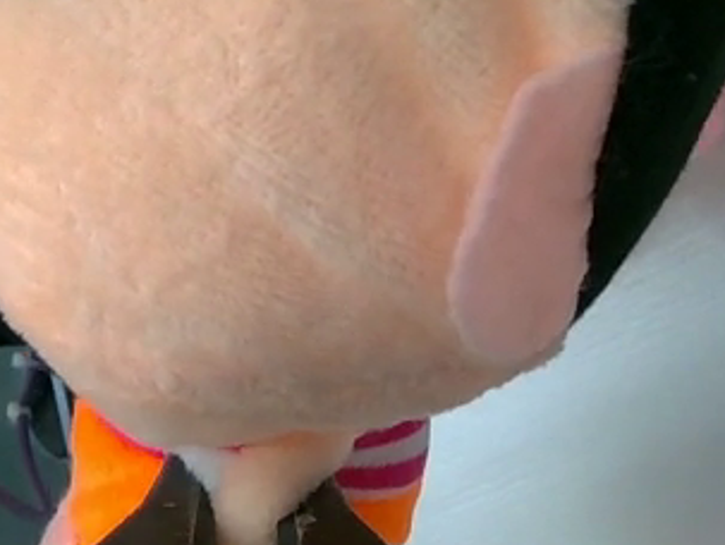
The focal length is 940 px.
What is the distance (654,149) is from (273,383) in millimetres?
41

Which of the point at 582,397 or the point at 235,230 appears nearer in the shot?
the point at 235,230

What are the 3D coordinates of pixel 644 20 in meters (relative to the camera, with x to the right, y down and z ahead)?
(0.023, -0.021, 0.081)

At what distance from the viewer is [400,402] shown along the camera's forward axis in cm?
9.7

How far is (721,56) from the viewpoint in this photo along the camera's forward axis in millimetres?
86

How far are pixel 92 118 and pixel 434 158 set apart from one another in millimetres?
30

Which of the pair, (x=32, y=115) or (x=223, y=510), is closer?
(x=32, y=115)

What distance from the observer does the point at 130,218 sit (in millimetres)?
83

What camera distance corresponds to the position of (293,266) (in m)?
0.084

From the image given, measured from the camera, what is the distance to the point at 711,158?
1.329ft

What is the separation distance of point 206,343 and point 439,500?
0.342 meters

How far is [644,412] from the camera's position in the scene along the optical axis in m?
0.386

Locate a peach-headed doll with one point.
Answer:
(278, 49)

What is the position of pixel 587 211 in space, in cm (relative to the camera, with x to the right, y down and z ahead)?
(2.1, -0.6, 9.0)

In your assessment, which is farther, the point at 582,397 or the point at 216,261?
the point at 582,397

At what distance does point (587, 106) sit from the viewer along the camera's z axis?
0.276ft

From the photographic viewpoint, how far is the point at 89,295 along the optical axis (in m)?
0.086
